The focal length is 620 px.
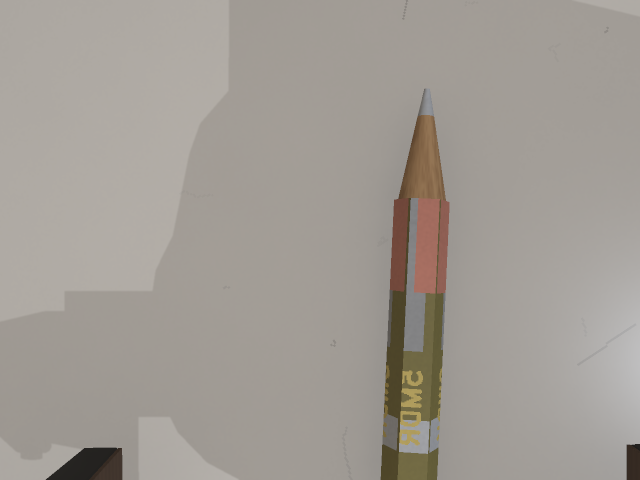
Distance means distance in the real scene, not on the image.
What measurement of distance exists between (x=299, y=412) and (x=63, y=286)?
56 mm

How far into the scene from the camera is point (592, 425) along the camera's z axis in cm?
12.7

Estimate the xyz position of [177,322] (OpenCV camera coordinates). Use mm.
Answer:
(-30, 17, 130)

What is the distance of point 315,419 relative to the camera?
0.13 meters

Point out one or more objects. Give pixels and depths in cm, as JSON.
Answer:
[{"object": "pencil", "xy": [416, 311], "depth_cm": 11.8}]

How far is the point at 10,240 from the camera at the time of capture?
0.429 feet

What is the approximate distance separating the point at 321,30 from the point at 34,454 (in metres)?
0.11

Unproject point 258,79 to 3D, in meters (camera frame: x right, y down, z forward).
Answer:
(-0.013, -0.034, 0.131)

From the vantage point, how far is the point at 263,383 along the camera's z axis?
0.13 metres

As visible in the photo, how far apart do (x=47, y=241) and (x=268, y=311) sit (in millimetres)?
49

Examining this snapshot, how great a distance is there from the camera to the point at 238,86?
0.13 meters

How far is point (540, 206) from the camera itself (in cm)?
12.8

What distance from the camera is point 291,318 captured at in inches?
5.08

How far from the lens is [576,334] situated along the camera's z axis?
0.418ft
